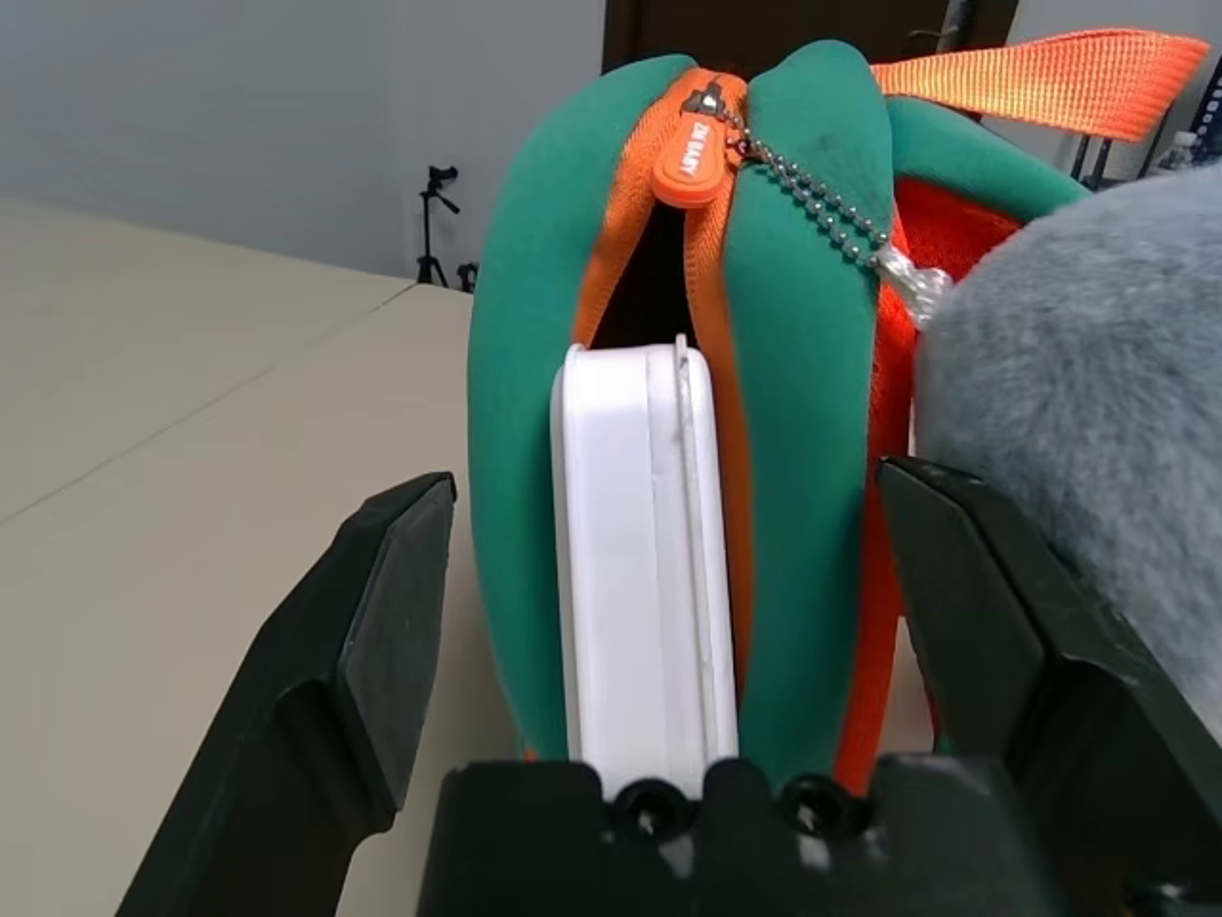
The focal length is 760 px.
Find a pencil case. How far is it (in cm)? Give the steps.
Pixel: (642, 556)
Edge pixels: (558, 575), (724, 563)
Size in pixels = sqrt((724 - 558)^2 + (575 - 563)^2) = 166 px
Real size: about 2.8 cm
Distance from the camera = focal length * real size / size in pixels = 760 * 2.8 / 166 = 12.8 cm
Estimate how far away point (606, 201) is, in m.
0.14
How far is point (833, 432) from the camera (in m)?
0.13
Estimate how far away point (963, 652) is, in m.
0.09
